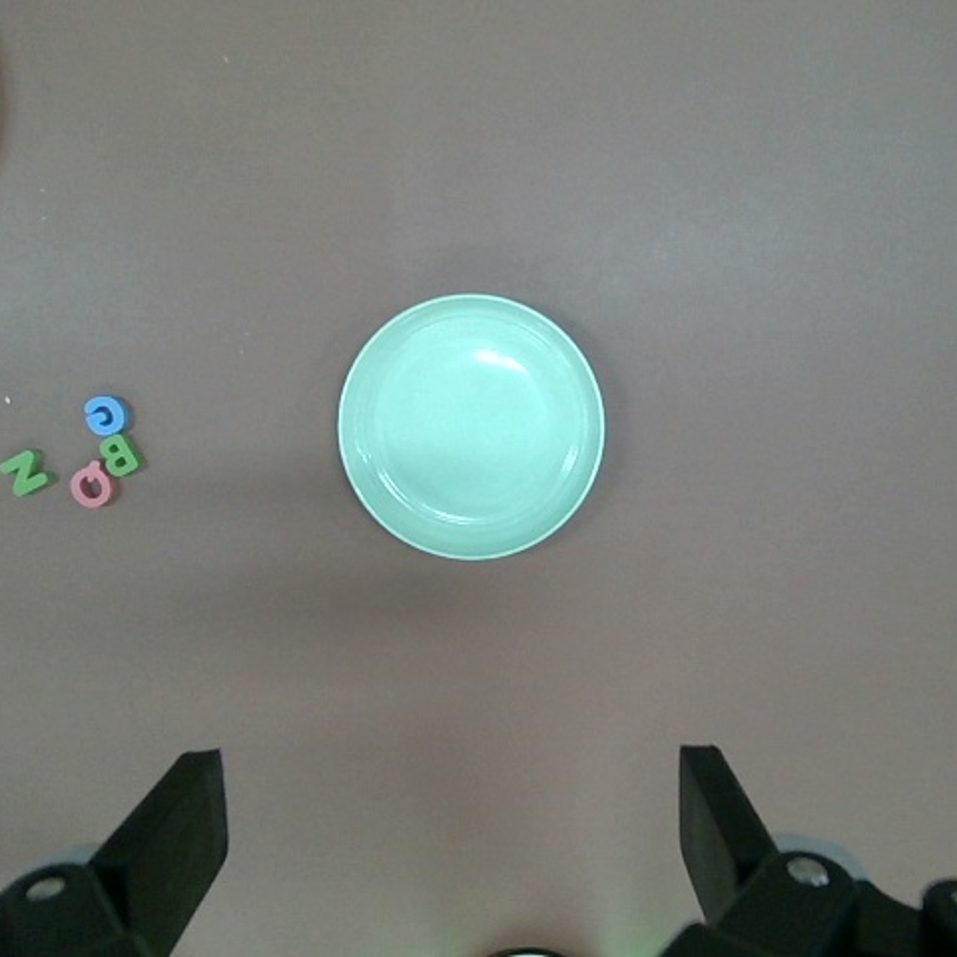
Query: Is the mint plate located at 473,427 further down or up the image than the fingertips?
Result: The mint plate located at 473,427 is further up in the image.
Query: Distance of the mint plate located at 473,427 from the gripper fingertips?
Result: It measures 442 mm.
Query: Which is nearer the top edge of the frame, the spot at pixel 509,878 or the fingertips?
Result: The fingertips are nearer the top of the frame than the spot at pixel 509,878.
